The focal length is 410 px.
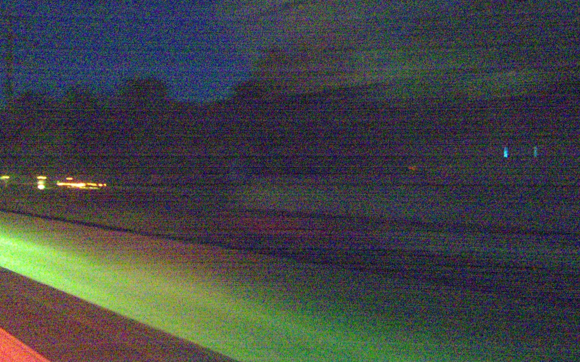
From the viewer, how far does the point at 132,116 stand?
48855mm

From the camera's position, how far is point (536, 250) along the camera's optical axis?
2.77 m

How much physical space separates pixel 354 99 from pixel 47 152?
136ft

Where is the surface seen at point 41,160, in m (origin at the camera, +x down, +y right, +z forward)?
(-2.48, -31.92, 49.91)

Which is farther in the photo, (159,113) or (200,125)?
(159,113)

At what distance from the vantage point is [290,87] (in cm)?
4090

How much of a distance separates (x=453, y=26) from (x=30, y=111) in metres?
74.8

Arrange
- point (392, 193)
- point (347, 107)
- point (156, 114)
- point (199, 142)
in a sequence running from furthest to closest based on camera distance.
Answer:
point (156, 114) > point (199, 142) > point (347, 107) > point (392, 193)

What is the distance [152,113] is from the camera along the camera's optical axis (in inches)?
1951

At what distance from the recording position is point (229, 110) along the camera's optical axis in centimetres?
4063

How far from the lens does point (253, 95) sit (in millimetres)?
41528

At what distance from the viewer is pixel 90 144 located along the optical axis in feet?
163

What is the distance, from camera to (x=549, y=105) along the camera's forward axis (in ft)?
77.4

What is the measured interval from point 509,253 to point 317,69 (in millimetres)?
2941

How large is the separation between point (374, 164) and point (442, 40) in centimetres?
2292

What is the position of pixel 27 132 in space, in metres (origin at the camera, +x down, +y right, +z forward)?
(-7.80, -43.81, 64.50)

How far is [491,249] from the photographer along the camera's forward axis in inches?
115

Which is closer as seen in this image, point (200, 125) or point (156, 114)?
point (200, 125)

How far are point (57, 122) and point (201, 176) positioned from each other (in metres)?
36.7

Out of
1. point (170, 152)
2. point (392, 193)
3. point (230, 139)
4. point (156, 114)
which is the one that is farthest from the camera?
point (156, 114)

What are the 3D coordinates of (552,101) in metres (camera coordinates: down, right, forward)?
(-4.36, 14.47, 24.47)

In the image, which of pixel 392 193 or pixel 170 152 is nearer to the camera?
pixel 392 193

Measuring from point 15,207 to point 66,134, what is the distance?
4957 cm
